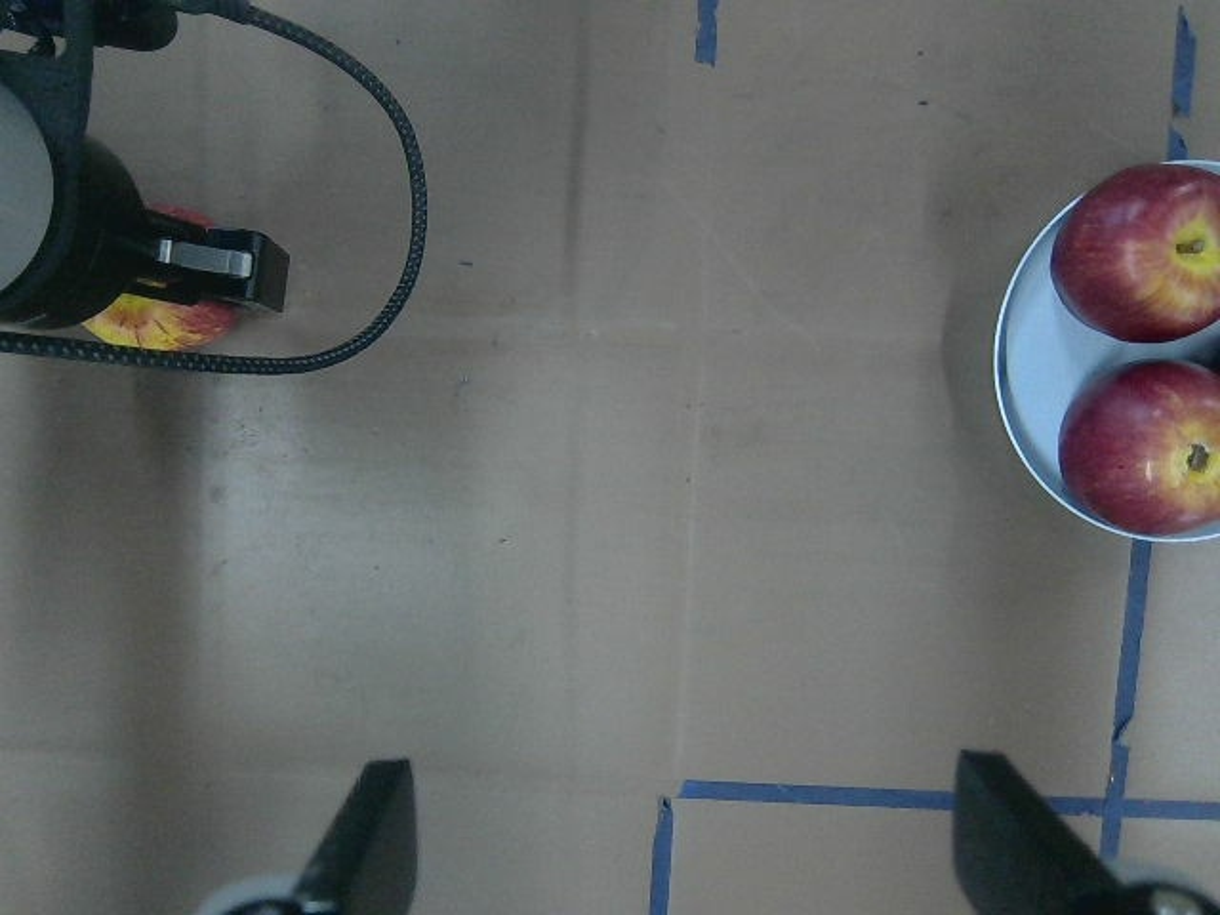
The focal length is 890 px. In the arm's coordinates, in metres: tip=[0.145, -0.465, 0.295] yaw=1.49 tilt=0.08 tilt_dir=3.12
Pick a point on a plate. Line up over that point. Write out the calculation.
Plate: at (1049, 353)
Where the gripper would land: (646, 559)
Gap right in the picture: about 0.202 m
Gap up in the picture: about 0.099 m
Picture right, in the arm's axes = (cos(yaw), sin(yaw)) = (cos(1.49), sin(1.49)) = (0.081, 0.997)
Picture up, in the arm's axes = (-sin(yaw), cos(yaw)) = (-0.997, 0.081)
Move = gap right * picture right + gap up * picture up = 0.202 * (0.081, 0.997) + 0.099 * (-0.997, 0.081) = (-0.082, 0.209) m
Target = tip + move = (0.145, -0.465) + (-0.082, 0.209) = (0.063, -0.256) m
Length of the move = sqrt((-0.082)^2 + 0.209^2) = 0.225 m
Lined up before the move (within 0.02 m)? 0.225 >= 0.02, so no
